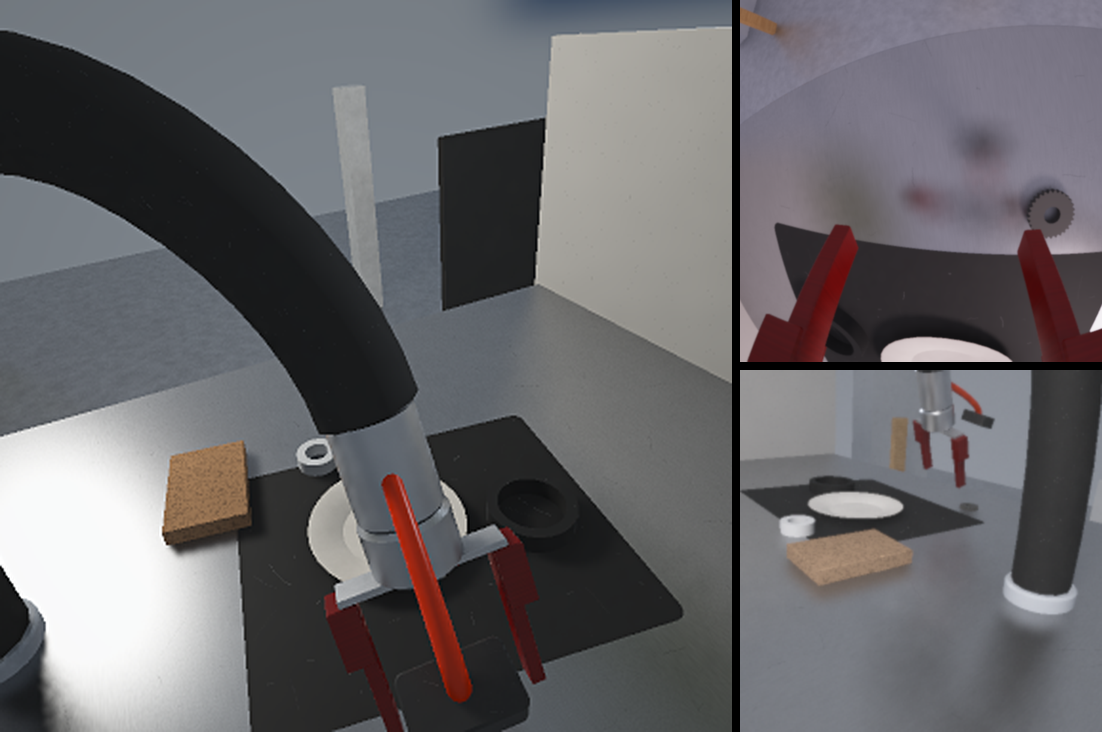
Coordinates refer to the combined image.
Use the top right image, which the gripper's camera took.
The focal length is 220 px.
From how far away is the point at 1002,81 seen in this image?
14.6 cm

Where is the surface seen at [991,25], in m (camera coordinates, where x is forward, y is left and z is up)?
(0.917, -0.353, 0.858)

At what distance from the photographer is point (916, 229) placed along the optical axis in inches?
7.31

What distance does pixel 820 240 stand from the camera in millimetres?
223

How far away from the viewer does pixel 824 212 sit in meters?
0.214

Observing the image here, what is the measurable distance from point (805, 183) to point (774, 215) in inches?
3.49

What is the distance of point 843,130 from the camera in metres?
0.191

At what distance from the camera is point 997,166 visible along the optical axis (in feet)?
0.518

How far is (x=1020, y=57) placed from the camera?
0.453 ft

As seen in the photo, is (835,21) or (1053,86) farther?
(835,21)

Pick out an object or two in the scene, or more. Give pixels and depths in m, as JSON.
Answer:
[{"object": "gear", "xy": [1043, 204], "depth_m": 0.144}]

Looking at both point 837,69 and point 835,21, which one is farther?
point 835,21

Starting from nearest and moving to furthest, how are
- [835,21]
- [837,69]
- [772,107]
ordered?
1. [837,69]
2. [772,107]
3. [835,21]

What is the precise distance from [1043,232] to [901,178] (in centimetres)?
12.6

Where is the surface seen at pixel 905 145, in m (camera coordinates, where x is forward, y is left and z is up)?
(0.176, 0.013, 0.029)

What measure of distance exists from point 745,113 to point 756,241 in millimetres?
2120

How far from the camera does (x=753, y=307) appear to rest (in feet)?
1.156

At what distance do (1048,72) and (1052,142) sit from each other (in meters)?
0.058
